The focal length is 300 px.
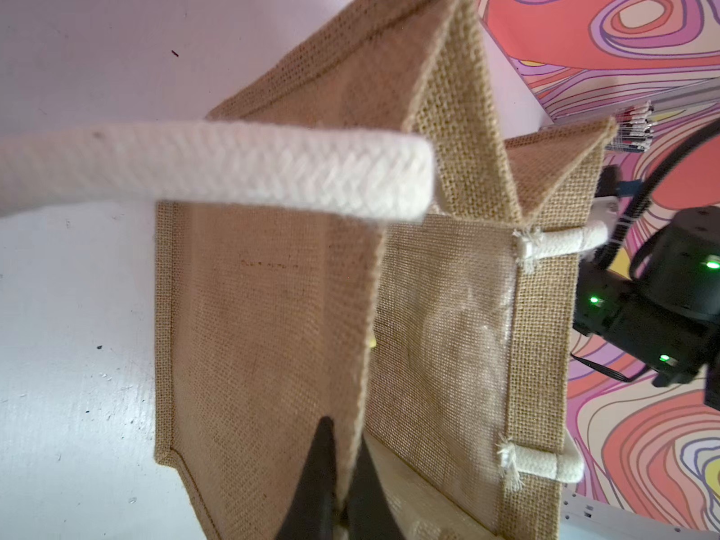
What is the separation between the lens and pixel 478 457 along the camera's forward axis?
22.8 cm

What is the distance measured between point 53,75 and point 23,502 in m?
0.27

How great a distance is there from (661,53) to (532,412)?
28.82 inches

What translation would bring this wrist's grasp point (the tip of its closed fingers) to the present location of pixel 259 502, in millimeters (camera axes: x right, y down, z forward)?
(-37, 48, 36)

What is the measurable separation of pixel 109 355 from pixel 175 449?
0.08 metres

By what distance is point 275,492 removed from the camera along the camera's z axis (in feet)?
0.41

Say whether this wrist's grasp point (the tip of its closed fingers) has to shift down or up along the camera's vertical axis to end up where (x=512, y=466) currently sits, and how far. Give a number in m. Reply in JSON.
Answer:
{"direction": "down", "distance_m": 0.076}

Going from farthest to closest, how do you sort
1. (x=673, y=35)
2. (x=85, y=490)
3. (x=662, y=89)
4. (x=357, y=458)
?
(x=662, y=89)
(x=673, y=35)
(x=85, y=490)
(x=357, y=458)

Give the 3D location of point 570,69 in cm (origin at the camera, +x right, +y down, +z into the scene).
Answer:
(42.8, -38.5, 65.0)

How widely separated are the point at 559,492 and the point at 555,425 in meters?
0.04

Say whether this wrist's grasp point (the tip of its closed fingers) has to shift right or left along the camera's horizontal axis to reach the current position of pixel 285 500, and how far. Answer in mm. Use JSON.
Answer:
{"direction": "left", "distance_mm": 22}

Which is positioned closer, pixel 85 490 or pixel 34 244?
pixel 34 244

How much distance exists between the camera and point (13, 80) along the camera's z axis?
16.3 centimetres

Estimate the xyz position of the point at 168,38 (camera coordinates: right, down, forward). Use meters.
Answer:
(-0.147, -0.167, 0.216)

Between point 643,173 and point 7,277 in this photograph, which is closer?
point 7,277

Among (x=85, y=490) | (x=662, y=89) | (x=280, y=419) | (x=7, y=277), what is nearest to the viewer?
(x=280, y=419)

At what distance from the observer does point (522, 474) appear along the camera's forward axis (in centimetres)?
21.4

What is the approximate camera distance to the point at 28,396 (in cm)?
18.2

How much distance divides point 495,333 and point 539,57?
0.65m

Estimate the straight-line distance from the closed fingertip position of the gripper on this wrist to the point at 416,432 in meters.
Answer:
0.19

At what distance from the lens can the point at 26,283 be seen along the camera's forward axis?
17.6 centimetres

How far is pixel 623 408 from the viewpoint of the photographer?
0.70 metres

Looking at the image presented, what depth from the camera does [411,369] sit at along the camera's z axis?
0.883 feet

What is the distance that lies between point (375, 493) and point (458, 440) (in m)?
0.20

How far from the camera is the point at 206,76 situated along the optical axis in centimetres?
23.7

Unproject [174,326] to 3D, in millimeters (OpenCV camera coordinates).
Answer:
(-141, 40, 218)

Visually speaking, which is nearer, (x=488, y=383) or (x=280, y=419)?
(x=280, y=419)
